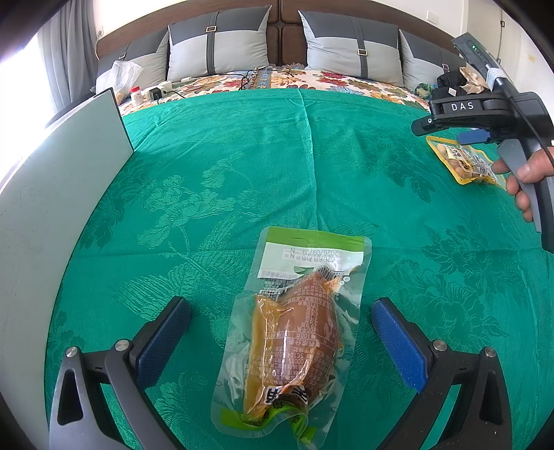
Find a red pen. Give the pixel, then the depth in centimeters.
red pen not visible
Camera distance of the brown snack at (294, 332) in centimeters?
8.7 cm
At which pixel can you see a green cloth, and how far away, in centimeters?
(242, 166), 19.0 cm
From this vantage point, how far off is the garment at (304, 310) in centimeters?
not visible
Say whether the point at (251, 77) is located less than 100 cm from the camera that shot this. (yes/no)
yes
